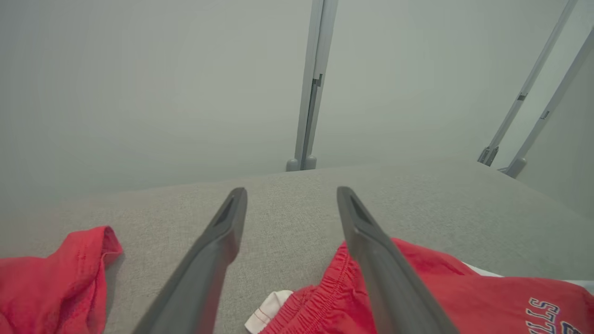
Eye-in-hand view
1. Report the depth value at the elastic waistband located at (324, 288).
(A) 12.7 centimetres (B) 19.0 centimetres
B
2. How far away does point (48, 179) sit from the point where this was shot?
(A) 112.7 centimetres (B) 52.5 centimetres
B
3. Point (523, 33) from the elastic waistband located at (324, 288), distance?
(A) 193.2 centimetres (B) 308.3 centimetres (C) 121.1 centimetres
C
4. I want to know how far point (108, 301) is from the camera.
(A) 7.0 centimetres (B) 11.9 centimetres (C) 4.2 centimetres (D) 20.1 centimetres
D
5. How far away does point (523, 33) sit from the point where this was shot?
(A) 295.2 centimetres (B) 80.0 centimetres (C) 41.7 centimetres (D) 153.7 centimetres
B
6. Please tell me the depth of point (102, 130) as seen from the camera.
(A) 86.4 centimetres (B) 51.6 centimetres
B
7. I want the one farther from the camera, point (73, 283) or point (374, 158).
(A) point (374, 158) (B) point (73, 283)
A
8. Point (315, 93) — depth?
(A) 95.7 centimetres (B) 67.5 centimetres (C) 47.6 centimetres
B
